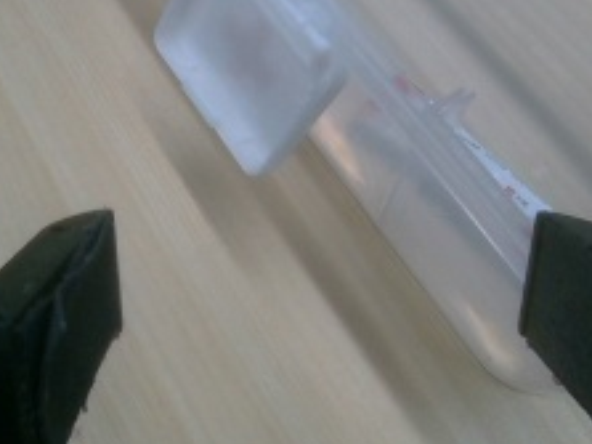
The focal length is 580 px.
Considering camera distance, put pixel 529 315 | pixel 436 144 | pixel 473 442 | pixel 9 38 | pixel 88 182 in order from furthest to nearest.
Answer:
pixel 9 38 → pixel 88 182 → pixel 473 442 → pixel 436 144 → pixel 529 315

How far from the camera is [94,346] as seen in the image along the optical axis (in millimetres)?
85

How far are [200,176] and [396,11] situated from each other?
12.2cm

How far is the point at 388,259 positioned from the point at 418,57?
9.6cm

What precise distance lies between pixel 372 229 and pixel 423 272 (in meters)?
0.03

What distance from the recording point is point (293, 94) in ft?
0.57

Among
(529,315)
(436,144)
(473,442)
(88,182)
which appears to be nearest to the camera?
(529,315)

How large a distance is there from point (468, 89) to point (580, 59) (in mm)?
54

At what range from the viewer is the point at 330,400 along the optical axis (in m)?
0.22

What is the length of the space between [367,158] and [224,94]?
0.08 meters

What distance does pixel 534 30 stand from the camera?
0.27 meters

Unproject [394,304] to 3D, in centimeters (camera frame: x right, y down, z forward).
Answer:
(3.9, 3.3, 23.4)

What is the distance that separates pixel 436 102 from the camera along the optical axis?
10.18 inches

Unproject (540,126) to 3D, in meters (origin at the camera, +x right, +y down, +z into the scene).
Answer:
(0.107, -0.042, 0.256)

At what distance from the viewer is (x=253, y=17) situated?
180 mm

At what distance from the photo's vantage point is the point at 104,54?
264 mm

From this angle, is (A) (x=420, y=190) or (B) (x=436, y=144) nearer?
(B) (x=436, y=144)

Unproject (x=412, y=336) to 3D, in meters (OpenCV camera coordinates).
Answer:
(0.045, 0.045, 0.230)

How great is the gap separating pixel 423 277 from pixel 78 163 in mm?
155

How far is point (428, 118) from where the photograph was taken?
149 mm

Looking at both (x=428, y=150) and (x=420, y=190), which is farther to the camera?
(x=420, y=190)

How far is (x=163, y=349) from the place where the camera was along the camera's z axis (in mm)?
227
